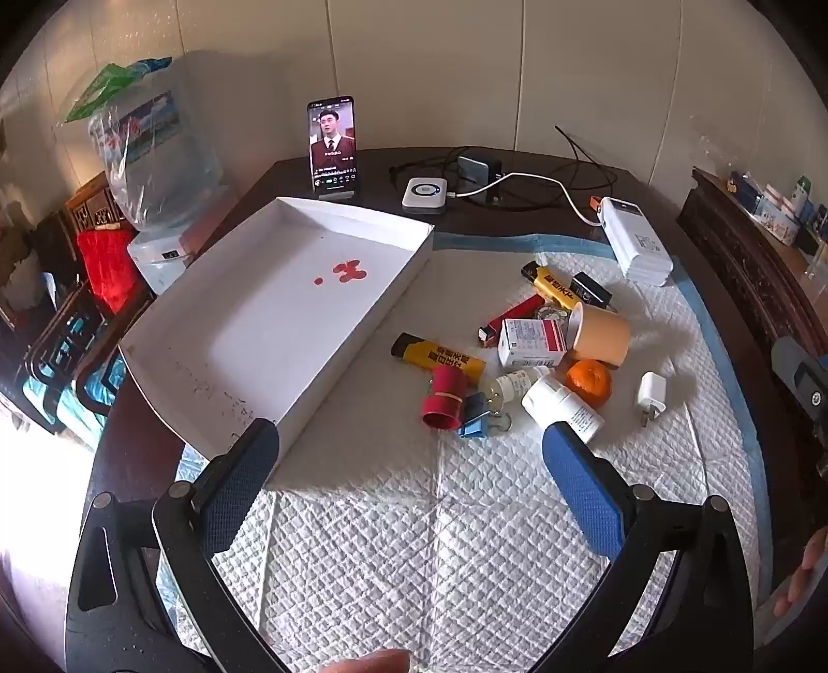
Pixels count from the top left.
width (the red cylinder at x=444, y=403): 0.024 m.
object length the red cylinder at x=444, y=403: 0.049 m.
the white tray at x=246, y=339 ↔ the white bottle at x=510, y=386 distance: 0.252 m.
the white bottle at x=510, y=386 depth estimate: 0.231 m.
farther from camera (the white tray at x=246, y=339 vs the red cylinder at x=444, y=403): The white tray.
